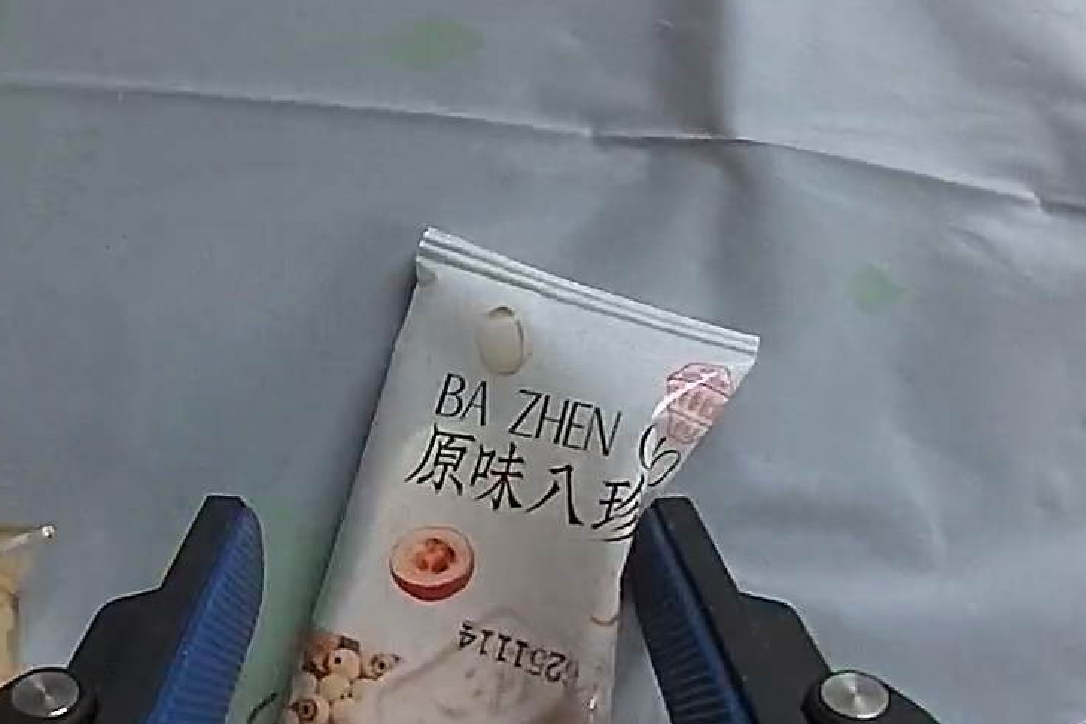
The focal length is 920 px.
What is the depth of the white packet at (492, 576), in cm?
12.6
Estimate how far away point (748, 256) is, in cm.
13.0
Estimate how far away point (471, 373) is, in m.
0.128
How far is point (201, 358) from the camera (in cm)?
13.9
